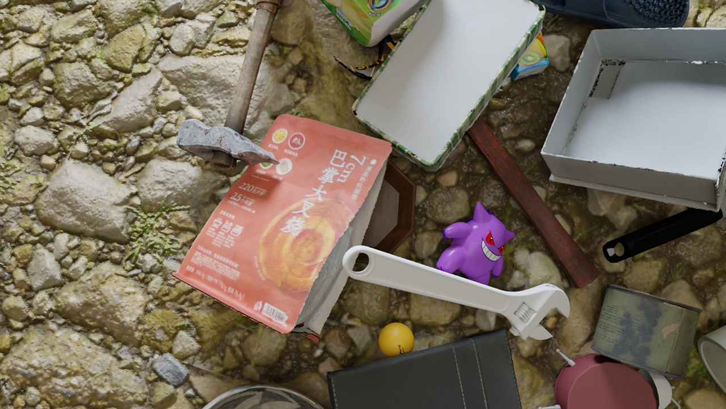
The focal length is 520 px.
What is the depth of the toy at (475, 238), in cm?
57.5
